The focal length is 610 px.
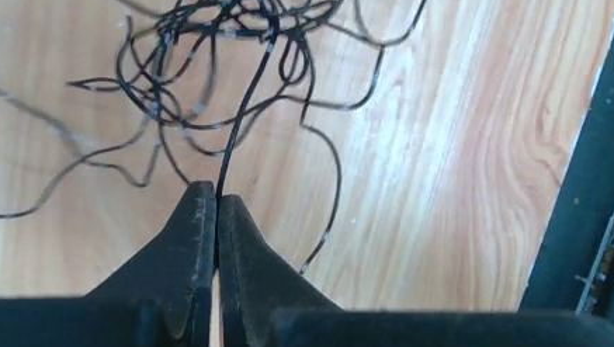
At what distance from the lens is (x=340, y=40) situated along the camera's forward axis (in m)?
0.25

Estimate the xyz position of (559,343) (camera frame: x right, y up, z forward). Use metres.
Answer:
(0.014, -0.009, 0.037)

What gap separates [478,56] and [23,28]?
0.625 ft

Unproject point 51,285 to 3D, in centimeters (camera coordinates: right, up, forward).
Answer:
(-11.8, -5.2, 27.0)

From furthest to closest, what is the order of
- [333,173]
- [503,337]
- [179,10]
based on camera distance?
[333,173] > [179,10] > [503,337]

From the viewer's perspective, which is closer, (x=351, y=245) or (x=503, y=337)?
(x=503, y=337)

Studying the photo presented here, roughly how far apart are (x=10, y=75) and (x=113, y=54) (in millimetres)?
46

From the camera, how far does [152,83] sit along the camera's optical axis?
249mm

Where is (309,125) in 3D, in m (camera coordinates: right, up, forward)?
(0.000, 0.021, 0.261)

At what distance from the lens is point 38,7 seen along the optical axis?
0.772ft

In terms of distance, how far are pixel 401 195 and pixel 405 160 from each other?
0.62 inches

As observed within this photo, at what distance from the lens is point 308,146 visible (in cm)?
26.4

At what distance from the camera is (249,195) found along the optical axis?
26.7 cm

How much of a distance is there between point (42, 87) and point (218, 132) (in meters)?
0.08

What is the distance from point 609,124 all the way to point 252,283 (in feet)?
0.81

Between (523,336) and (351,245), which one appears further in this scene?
(351,245)

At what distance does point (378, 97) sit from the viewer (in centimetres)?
26.1

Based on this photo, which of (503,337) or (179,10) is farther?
(179,10)

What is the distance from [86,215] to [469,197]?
0.554 ft

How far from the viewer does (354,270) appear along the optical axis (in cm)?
28.2

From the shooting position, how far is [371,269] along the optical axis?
0.28 m

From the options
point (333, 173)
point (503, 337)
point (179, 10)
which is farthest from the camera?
point (333, 173)

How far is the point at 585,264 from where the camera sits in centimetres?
31.1
